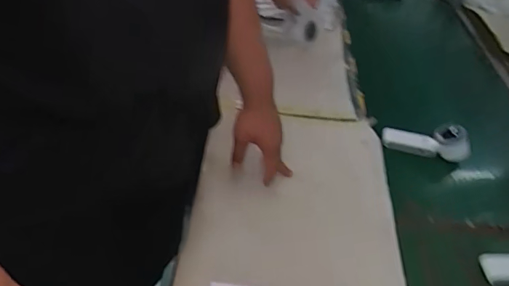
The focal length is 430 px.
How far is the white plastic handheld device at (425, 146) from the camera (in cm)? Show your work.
Endpoints: (382, 143), (470, 143)
Actual size ≈ 18.4 cm
Apparent size = 470 - 382 = 88 px
Distance = focal length · actual size / apparent size = 430 · 18.4 / 88 = 89.9 cm
